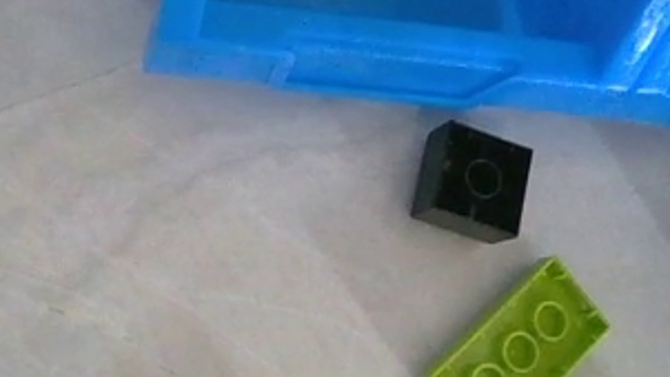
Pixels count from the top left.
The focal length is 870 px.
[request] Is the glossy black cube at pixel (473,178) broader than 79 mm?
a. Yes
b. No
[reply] b
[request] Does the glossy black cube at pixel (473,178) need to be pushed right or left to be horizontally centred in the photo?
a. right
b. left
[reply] b
